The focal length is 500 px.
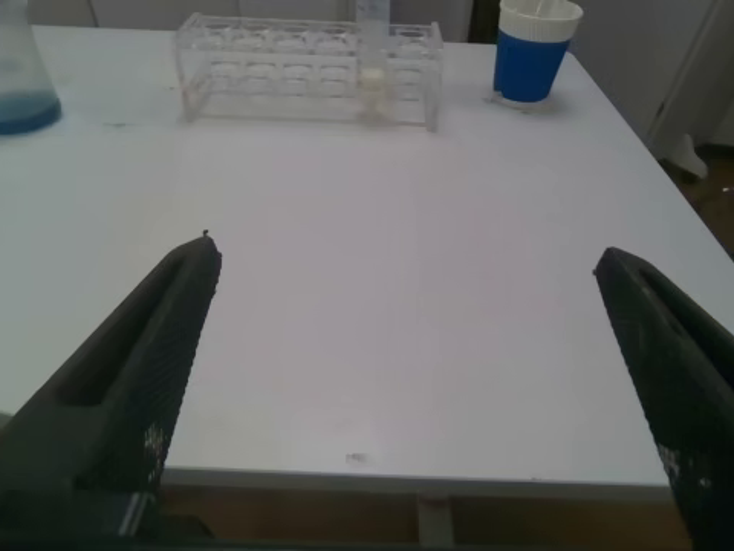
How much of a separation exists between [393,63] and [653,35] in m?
1.315

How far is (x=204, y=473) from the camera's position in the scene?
0.234 meters

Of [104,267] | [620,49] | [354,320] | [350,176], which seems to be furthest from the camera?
[620,49]

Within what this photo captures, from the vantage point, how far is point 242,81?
0.467m

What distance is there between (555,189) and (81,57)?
0.542m

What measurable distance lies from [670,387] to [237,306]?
0.825 ft

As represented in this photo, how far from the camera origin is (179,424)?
246mm

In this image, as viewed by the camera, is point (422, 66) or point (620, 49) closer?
point (422, 66)

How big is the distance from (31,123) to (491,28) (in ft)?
3.542

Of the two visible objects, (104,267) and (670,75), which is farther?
(670,75)

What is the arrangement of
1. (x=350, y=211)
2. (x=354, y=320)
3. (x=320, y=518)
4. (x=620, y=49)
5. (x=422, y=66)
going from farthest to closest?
(x=620, y=49)
(x=422, y=66)
(x=350, y=211)
(x=354, y=320)
(x=320, y=518)

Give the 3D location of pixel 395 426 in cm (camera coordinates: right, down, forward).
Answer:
(1.4, 7.6, 25.0)

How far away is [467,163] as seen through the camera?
1.420 feet

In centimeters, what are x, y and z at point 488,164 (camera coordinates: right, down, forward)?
(10.6, -9.6, 43.2)

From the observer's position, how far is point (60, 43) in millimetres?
596

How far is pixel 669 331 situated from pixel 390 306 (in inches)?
8.61

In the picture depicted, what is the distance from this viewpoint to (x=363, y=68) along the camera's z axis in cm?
45.3

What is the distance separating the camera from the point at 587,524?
241 mm

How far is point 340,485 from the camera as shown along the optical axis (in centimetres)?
23.4

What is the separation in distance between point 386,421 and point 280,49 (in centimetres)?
36.1

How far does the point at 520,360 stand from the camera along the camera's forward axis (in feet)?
0.925

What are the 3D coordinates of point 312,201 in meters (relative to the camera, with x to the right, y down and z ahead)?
(-0.042, -0.057, 0.384)

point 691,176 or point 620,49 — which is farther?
point 691,176
